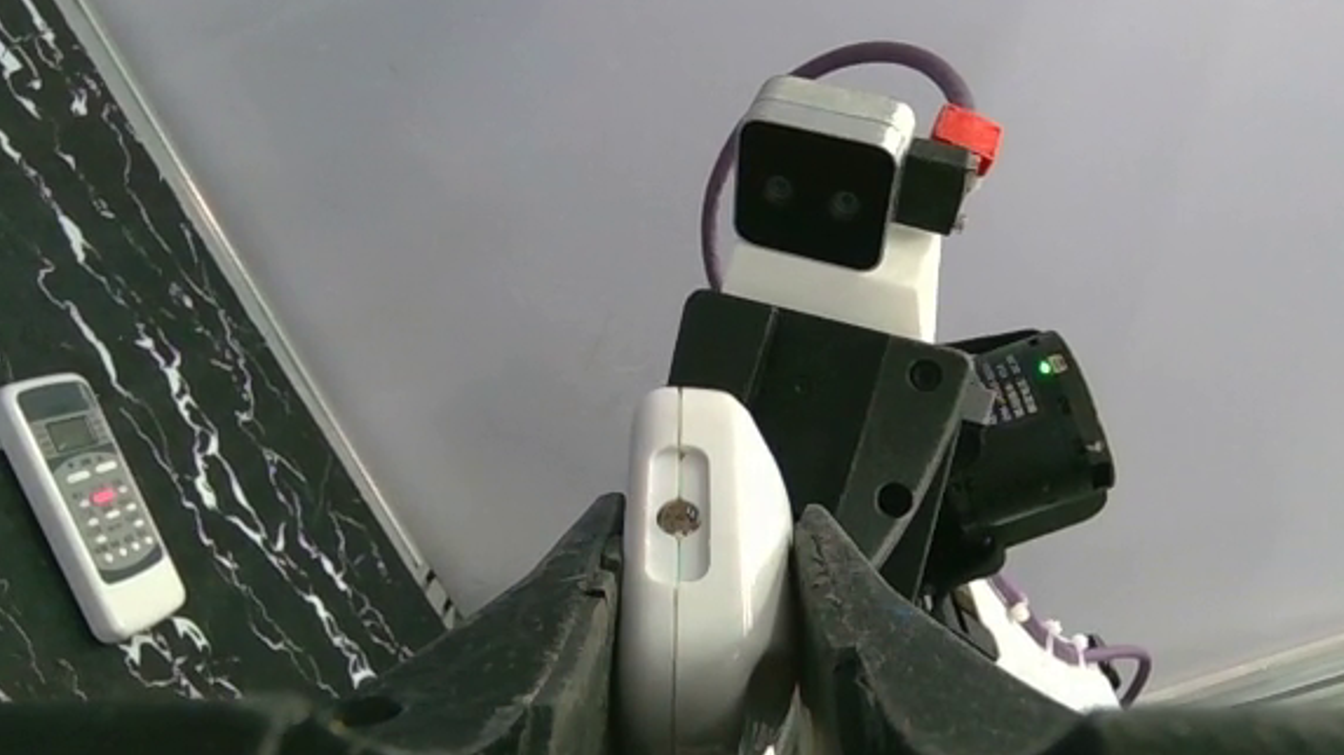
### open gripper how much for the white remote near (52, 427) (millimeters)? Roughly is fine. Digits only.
48

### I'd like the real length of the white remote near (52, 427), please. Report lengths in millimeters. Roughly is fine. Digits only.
133

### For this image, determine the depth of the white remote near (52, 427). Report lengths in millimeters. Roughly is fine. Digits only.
488

